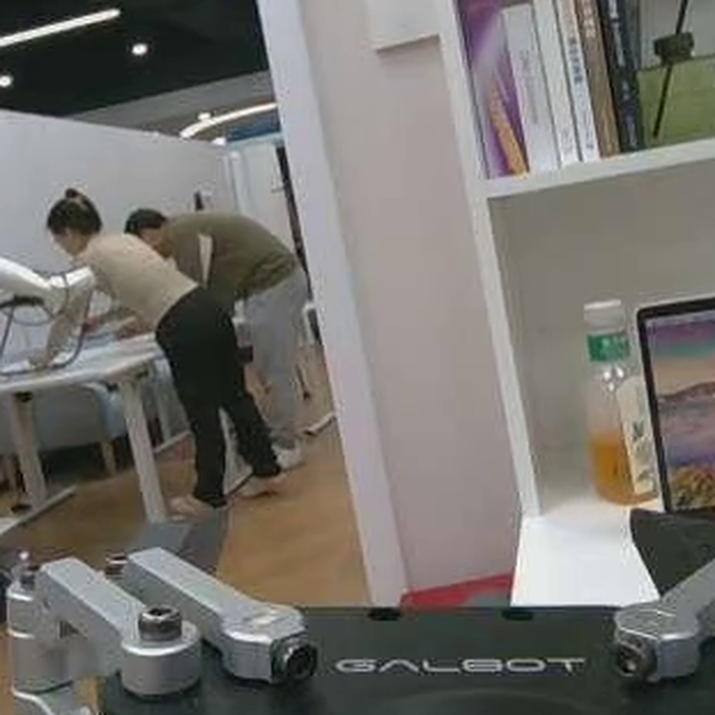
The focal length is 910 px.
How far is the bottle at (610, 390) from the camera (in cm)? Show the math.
Actual size ≈ 20.4 cm
Edge pixels: (600, 301), (624, 502)
Size in the image = √((624 - 600)² + (502 - 301)²) = 202 px
Distance from the camera = focal length × actual size / size in the image = 910 × 20.4 / 202 = 91.9 cm
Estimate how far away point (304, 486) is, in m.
3.863
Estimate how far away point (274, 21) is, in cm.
113.8
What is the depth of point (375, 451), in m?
1.200
